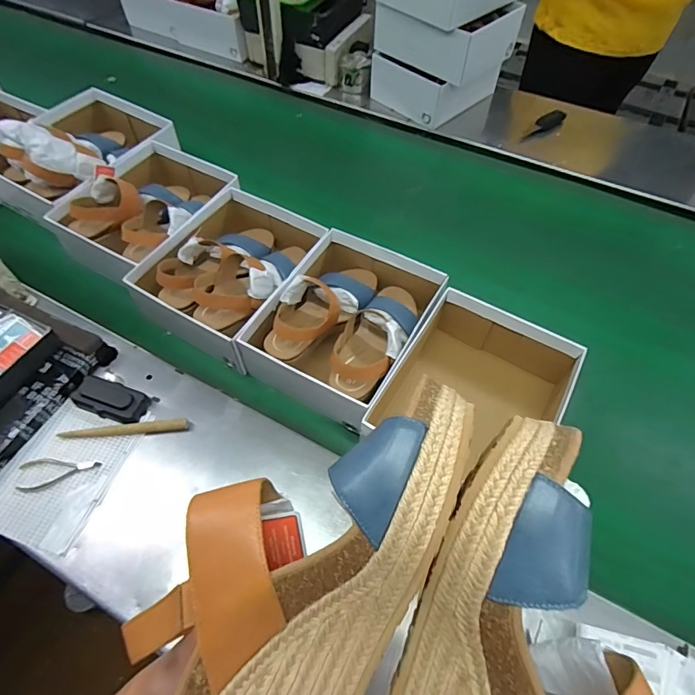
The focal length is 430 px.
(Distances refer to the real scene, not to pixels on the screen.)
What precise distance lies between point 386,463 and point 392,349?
0.388m

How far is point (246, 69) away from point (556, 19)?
34.14 inches

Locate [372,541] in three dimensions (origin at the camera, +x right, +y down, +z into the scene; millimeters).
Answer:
(12, 93, 207)

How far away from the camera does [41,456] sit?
607mm

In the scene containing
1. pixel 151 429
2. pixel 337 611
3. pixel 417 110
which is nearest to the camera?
pixel 337 611

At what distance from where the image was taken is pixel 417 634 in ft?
0.746

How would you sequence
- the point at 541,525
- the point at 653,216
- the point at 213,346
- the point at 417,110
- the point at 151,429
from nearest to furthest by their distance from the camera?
1. the point at 541,525
2. the point at 151,429
3. the point at 213,346
4. the point at 653,216
5. the point at 417,110

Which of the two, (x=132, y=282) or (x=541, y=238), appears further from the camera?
(x=541, y=238)

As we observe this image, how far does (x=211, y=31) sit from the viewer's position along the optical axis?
1.336 meters

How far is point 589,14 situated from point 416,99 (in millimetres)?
559

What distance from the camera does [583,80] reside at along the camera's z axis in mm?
1285

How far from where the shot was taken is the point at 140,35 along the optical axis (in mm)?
1348

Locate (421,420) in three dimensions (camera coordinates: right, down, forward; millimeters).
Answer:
(38, 37, 219)

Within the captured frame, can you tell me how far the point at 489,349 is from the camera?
0.698 meters

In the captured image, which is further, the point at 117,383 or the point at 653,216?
the point at 653,216

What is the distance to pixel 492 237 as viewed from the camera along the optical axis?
1013 mm

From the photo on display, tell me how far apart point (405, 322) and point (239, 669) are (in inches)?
20.65

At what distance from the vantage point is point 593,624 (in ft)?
1.653

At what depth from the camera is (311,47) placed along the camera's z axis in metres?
1.111

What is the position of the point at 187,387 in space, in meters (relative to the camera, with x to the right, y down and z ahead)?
(-0.245, 0.061, 0.662)

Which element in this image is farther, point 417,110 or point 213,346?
point 417,110

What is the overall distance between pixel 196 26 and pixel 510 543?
5.374 ft

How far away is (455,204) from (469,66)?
289 mm
